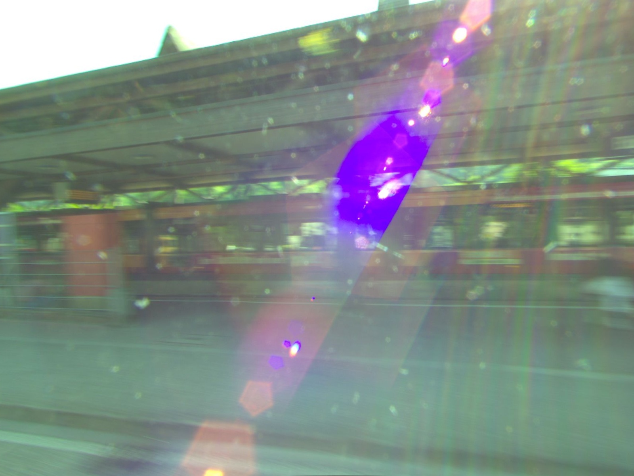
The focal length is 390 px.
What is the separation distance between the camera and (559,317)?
657cm

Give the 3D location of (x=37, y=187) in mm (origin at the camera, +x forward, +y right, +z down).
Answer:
(11972, -8233, -1419)

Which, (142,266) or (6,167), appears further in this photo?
(142,266)

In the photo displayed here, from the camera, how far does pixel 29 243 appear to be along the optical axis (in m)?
24.1

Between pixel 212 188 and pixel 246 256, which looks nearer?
pixel 246 256

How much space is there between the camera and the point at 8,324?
728 centimetres

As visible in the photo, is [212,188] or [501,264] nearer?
[501,264]

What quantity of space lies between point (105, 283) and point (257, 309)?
2.93 metres

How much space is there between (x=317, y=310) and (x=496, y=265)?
27.5 ft

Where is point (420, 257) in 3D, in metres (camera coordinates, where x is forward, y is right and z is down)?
(14.30, 3.86, 0.69)

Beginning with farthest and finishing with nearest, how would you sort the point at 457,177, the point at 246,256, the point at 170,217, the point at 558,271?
the point at 457,177, the point at 170,217, the point at 246,256, the point at 558,271

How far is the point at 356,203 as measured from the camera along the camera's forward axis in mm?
7182

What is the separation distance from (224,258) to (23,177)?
7988 millimetres

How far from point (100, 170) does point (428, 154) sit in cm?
766

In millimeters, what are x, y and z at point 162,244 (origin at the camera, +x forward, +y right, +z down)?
(18147, -7011, 297)

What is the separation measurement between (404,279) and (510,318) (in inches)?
230

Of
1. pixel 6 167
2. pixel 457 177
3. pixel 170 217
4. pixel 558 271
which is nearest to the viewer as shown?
pixel 6 167

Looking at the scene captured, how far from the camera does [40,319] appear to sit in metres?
7.53

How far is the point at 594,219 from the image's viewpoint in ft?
41.0

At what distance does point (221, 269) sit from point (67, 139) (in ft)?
34.9

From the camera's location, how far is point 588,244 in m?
14.3

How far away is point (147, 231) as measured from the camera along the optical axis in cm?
1845

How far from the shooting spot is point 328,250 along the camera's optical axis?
15.5m
